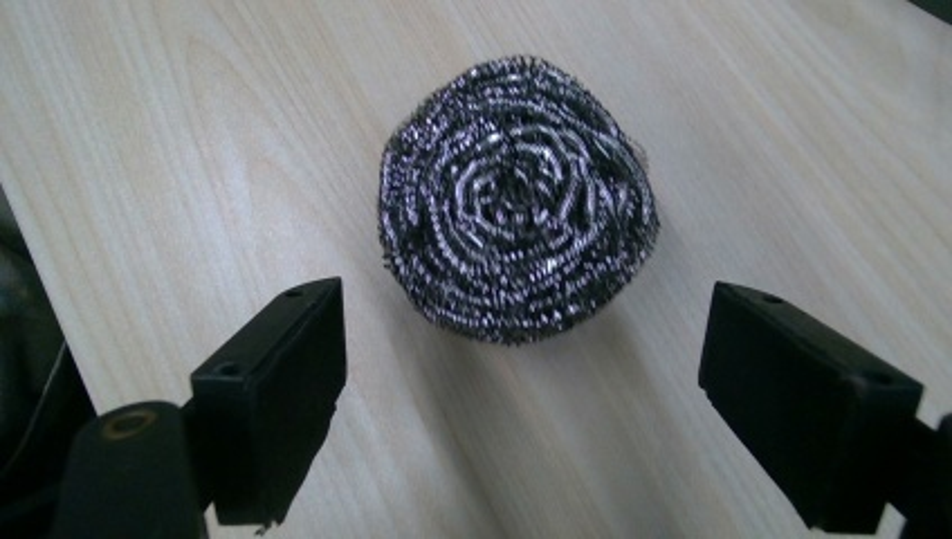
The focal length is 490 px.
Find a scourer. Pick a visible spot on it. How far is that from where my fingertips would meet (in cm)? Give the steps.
Where the fingertips would meet: pixel (513, 297), depth ≈ 11.2 cm
Scourer: pixel (517, 196), depth ≈ 9.4 cm
Forward = object depth - fingertip depth = 9.4 - 11.2 = -1.8 cm
Right of the fingertips ≈ -0.1 cm
Down from the fingertips ≈ -2.0 cm
Total distance = √(forward² + right² + down²) = √((-1.8)² + (-0.1)² + (-2.0)²) = 2.7 cm
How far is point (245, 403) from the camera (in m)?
0.061
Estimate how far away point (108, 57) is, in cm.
14.7
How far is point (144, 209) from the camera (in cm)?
14.0
